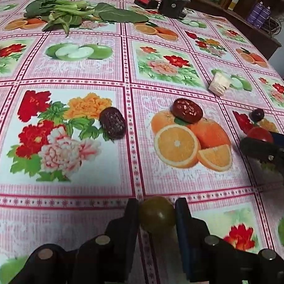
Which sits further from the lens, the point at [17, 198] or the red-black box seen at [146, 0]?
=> The red-black box seen at [146, 0]
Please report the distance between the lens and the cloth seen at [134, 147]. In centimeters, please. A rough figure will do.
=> 16 cm
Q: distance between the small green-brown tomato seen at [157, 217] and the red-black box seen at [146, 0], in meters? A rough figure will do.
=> 0.49 m
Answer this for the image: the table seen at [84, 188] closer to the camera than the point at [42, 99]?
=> Yes
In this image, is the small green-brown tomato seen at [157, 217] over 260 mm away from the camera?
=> No
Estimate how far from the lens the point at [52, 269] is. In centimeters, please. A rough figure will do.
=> 6 cm
